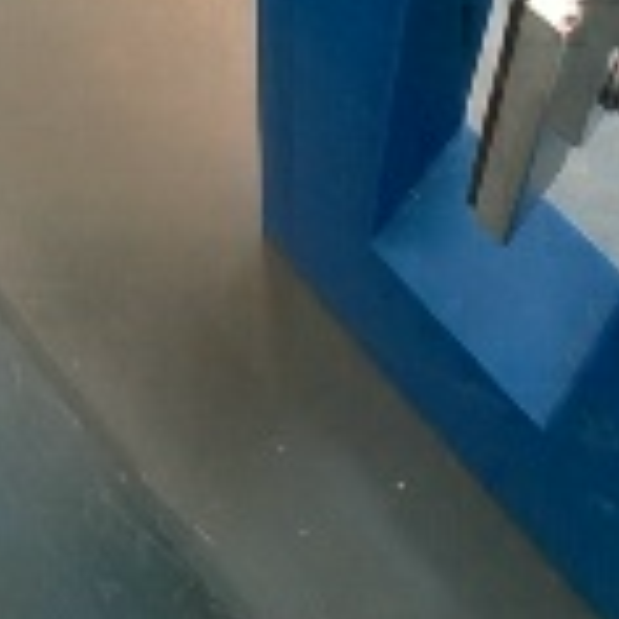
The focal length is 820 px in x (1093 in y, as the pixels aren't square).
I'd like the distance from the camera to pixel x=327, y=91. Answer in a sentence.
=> Looking through the camera, pixel x=327, y=91 is about 0.138m away.
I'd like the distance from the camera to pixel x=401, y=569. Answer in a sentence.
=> Looking through the camera, pixel x=401, y=569 is about 0.174m away.
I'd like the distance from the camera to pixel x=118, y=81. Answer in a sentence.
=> Looking through the camera, pixel x=118, y=81 is about 0.211m away.
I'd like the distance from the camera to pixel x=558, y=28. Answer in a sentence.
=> Looking through the camera, pixel x=558, y=28 is about 0.100m away.
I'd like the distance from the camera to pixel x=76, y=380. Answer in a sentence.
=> Looking through the camera, pixel x=76, y=380 is about 0.184m away.
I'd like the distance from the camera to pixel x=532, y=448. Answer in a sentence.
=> Looking through the camera, pixel x=532, y=448 is about 0.154m away.
